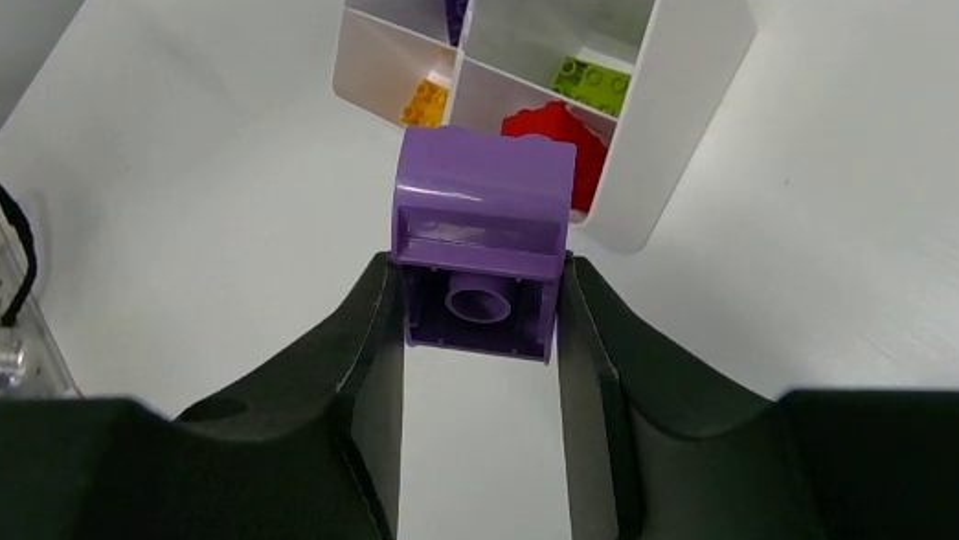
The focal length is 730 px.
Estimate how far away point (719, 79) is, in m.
0.36
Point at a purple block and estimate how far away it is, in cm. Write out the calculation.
Position in the image: (482, 199)
Edge pixels: (392, 232), (565, 251)
Span in the image = √((565 - 392)² + (251 - 232)²) = 174 px
Physical span ≈ 3.1 cm
Depth = focal length × physical span / span in the image = 730 × 3.1 / 174 = 13.0 cm
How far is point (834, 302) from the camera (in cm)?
32.2
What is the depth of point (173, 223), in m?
0.57
